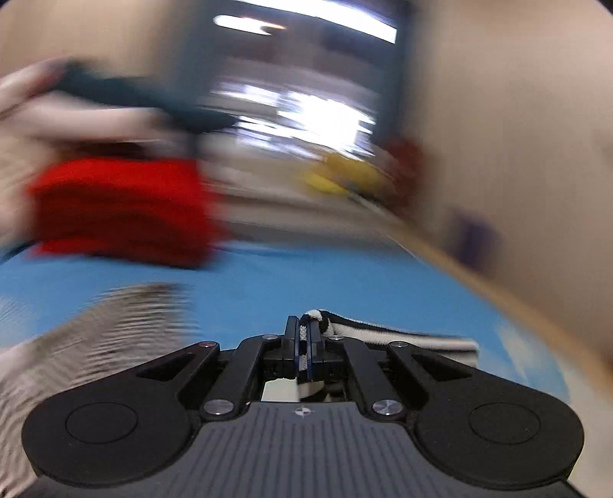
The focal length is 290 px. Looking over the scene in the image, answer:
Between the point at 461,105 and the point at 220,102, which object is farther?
the point at 220,102

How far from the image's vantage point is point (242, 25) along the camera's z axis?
147.4cm

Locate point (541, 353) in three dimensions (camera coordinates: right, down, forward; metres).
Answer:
(0.559, 0.229, 0.475)

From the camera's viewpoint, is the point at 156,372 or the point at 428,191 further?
the point at 428,191

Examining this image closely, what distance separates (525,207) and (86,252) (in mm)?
1544

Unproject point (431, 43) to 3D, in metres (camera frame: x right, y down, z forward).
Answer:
(0.801, -1.352, 1.307)

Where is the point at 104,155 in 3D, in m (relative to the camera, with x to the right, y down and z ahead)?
(-0.558, -0.280, 0.617)

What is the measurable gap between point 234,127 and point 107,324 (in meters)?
0.629

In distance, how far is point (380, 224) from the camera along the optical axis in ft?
4.403

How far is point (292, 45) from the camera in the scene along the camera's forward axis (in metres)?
1.640

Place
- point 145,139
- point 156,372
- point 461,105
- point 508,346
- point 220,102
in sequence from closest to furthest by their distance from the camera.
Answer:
point 156,372
point 508,346
point 145,139
point 461,105
point 220,102

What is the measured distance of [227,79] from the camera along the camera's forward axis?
166.6 cm

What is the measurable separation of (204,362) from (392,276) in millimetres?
833

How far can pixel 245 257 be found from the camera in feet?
2.716

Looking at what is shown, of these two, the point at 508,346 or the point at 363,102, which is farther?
the point at 363,102

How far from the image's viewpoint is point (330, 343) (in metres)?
0.100

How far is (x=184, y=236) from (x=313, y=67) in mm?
1733

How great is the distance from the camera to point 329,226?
4.165ft

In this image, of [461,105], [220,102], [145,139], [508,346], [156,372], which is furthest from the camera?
[220,102]

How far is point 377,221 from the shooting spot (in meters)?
1.335

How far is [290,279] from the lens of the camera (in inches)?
28.64

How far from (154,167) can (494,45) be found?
1.641 m

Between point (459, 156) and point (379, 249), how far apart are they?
69.5 centimetres
